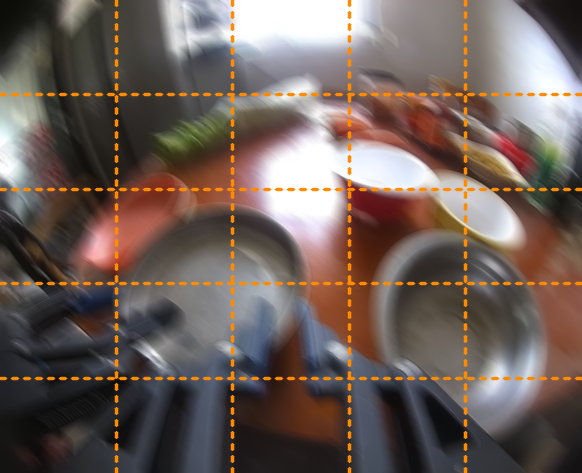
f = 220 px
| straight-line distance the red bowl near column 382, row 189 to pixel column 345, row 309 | 99 mm |
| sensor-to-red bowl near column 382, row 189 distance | 166 mm |
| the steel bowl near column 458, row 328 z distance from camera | 129 mm |
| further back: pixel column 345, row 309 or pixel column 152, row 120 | pixel column 152, row 120 |
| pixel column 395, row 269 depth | 126 mm |
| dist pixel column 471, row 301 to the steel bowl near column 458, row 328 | 24 mm |
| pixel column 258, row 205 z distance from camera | 254 mm |
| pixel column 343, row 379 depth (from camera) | 67 mm |
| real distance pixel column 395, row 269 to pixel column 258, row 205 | 173 mm |
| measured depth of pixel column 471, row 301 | 131 mm |
